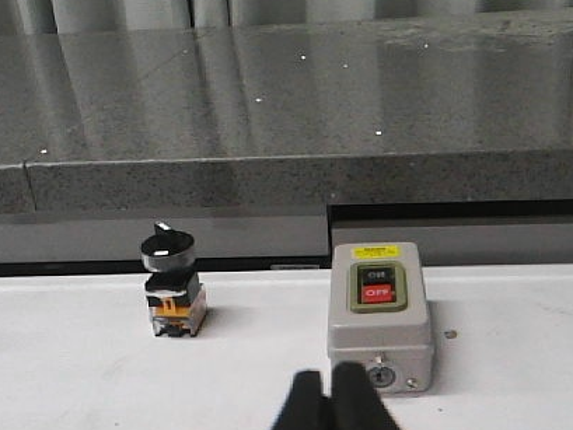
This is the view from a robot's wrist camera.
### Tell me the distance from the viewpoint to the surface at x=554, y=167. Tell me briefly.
469 mm, roughly.

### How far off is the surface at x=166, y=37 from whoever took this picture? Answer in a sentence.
Its depth is about 1019 mm.

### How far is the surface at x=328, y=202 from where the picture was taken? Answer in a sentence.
I'd estimate 504 mm.

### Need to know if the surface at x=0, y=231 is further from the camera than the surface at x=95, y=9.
No

